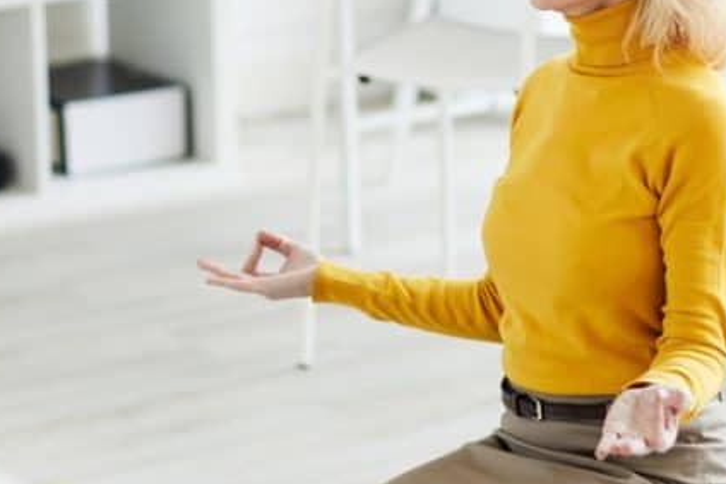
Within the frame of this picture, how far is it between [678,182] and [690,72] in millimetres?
129

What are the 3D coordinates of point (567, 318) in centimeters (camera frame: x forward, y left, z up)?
(300, -21, -8)

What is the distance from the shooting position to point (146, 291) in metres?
4.52

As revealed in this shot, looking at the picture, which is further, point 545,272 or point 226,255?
point 226,255

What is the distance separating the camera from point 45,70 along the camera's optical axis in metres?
4.92

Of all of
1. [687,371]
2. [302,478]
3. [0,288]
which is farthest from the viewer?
[0,288]

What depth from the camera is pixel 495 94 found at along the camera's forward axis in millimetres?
5470

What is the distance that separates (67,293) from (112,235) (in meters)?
0.31

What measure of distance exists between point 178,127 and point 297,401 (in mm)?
1198

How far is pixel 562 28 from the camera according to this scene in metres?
4.53

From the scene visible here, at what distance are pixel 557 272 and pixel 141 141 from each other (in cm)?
216

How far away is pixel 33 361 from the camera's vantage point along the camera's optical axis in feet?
13.8

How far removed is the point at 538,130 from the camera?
307 centimetres

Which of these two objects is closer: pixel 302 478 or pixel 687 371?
pixel 687 371

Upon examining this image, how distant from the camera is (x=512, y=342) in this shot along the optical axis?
3070mm

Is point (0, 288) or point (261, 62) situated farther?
point (261, 62)

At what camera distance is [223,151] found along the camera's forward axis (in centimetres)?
508

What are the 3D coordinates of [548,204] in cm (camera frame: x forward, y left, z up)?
(301, -19, 4)

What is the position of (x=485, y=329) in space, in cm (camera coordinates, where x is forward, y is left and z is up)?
(313, -13, -9)

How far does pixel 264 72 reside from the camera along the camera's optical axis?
5.58 metres

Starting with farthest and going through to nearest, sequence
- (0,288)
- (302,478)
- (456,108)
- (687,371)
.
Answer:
(456,108) → (0,288) → (302,478) → (687,371)

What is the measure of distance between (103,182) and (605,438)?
2383 mm

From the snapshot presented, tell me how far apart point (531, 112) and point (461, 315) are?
0.76ft
